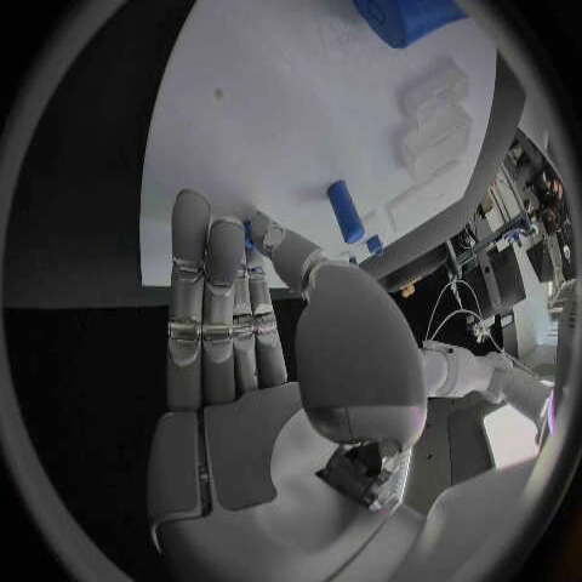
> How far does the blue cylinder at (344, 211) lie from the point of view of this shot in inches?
Roughly 4.1 inches from the viewpoint.
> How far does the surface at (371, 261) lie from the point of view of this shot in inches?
Roughly 15.2 inches from the viewpoint.
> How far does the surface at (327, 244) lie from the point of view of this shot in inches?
Roughly 8.7 inches from the viewpoint.
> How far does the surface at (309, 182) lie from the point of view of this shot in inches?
Roughly 4.2 inches from the viewpoint.
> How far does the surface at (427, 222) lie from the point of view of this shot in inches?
Roughly 10.2 inches from the viewpoint.
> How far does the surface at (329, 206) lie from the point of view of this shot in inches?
Roughly 5.5 inches from the viewpoint.
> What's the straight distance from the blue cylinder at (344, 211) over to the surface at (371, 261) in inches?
Somewhere around 13.2 inches.
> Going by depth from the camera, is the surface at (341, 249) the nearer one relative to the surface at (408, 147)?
no
